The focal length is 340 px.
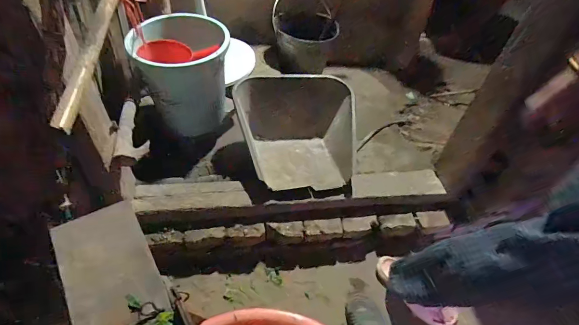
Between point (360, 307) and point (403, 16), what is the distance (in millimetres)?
1439

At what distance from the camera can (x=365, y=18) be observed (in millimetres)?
1806

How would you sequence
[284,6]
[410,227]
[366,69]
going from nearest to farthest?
[410,227] < [284,6] < [366,69]

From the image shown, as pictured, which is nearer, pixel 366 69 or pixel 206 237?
pixel 206 237

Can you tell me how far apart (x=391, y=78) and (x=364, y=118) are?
28.3 cm

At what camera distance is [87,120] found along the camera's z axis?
2.388 ft

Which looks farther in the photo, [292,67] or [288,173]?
[292,67]

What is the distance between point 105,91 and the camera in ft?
3.745

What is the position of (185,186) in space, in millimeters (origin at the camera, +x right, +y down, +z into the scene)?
(-330, 75, 1086)

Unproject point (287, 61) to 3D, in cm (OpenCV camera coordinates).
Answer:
(-1.2, -51.9, 175.3)

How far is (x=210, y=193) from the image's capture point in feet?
3.578

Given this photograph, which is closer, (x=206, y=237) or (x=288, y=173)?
(x=206, y=237)

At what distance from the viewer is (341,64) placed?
6.243 feet

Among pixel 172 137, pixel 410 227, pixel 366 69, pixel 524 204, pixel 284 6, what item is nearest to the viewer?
pixel 524 204

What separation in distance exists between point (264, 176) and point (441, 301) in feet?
2.115

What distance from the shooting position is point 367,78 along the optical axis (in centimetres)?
193.8

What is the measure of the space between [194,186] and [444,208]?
85.1 centimetres

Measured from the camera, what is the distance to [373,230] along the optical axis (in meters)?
1.129

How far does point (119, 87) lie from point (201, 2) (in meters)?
0.515

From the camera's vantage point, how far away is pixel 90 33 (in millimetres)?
708

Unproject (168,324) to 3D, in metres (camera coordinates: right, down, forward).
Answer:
(-0.186, 0.251, 0.527)

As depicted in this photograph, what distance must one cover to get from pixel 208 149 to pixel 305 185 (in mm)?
431

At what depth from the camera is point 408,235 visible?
1123mm
